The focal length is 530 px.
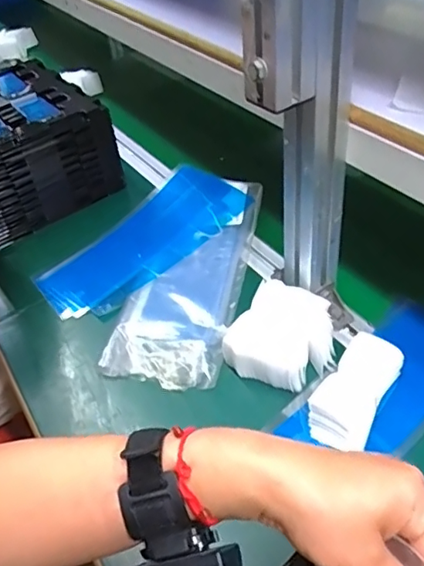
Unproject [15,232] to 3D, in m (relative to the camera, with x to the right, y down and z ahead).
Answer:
(-0.267, -0.068, 0.708)

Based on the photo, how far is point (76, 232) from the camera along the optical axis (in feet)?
2.50

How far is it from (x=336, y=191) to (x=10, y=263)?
450 millimetres

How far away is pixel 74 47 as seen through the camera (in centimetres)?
125.7

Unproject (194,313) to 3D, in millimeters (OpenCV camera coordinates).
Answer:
(-20, 33, 586)

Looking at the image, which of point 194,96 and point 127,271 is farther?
point 194,96

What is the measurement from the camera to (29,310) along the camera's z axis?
2.074ft

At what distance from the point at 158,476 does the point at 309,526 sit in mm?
84

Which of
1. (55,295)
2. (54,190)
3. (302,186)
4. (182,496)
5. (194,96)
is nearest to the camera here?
(182,496)

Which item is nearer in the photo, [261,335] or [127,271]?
[261,335]

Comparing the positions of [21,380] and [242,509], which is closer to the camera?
[242,509]

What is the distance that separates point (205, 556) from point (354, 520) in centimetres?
8.9

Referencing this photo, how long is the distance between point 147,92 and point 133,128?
78 mm

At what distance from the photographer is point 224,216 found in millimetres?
686

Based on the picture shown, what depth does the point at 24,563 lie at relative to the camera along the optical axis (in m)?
0.32

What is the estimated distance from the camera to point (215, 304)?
1.948 feet

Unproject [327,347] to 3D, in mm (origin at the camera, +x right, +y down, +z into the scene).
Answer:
(110, 61, 519)

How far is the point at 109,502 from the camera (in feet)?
1.00

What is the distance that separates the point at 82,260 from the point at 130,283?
3.51 inches

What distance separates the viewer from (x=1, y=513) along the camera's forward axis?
305mm

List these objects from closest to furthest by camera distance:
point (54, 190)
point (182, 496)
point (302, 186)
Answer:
point (182, 496)
point (302, 186)
point (54, 190)

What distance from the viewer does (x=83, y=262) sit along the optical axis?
680 mm

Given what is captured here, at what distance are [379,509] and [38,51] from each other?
1240mm
